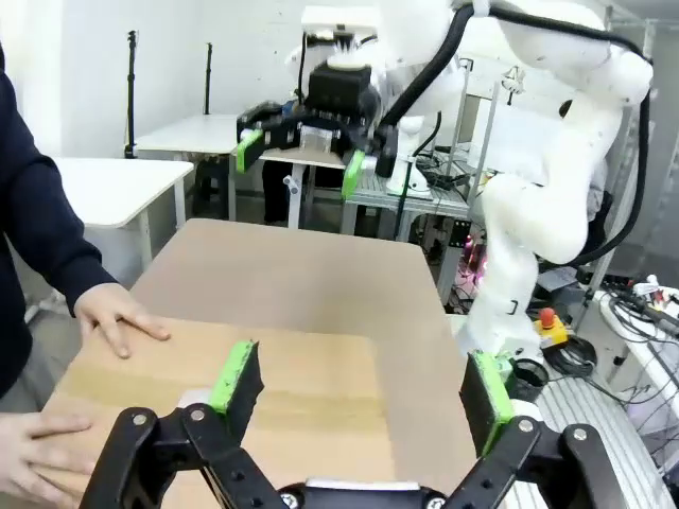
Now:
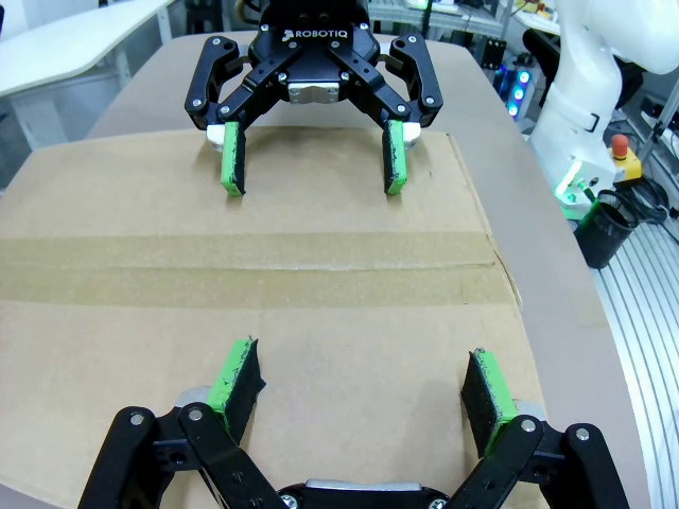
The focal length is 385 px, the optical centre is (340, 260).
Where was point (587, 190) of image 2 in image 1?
[511, 359]
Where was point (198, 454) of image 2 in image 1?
on the gripper
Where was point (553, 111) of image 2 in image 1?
[480, 299]
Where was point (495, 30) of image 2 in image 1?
[462, 211]
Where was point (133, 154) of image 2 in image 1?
[185, 334]
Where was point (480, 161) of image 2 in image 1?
[411, 347]
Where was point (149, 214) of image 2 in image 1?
[199, 374]
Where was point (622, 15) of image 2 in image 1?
[531, 222]
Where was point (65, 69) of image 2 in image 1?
[102, 221]
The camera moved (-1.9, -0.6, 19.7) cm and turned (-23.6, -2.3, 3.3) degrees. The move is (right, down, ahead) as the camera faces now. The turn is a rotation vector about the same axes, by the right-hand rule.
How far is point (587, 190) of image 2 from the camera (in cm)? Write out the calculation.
In image 1: (511, 359)
Lens distortion: too large to triangulate
Estimated depth ~ 54.5 cm
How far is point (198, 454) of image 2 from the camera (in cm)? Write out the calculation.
In image 1: it moves with the camera, so can't triangulate
Estimated depth ~ 8.1 cm
